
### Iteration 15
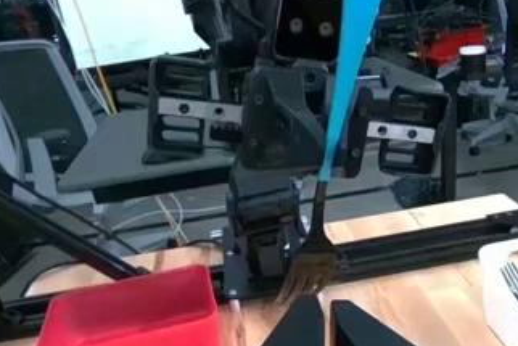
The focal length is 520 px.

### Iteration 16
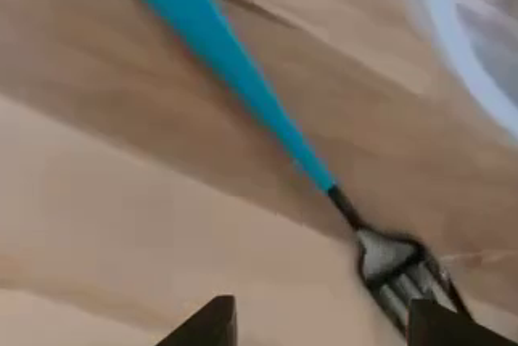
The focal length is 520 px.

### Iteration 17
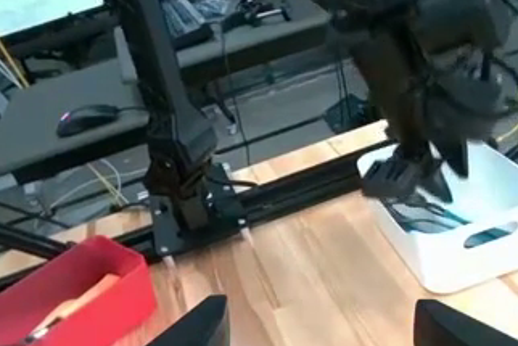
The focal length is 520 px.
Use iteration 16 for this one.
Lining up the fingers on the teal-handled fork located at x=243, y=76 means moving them two centimetres left and five centimetres up.
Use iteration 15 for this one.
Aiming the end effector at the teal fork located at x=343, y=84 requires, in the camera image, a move up.
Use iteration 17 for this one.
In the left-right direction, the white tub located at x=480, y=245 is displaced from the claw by seventeen centimetres right.
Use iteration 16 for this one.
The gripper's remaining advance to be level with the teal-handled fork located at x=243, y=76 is three centimetres.
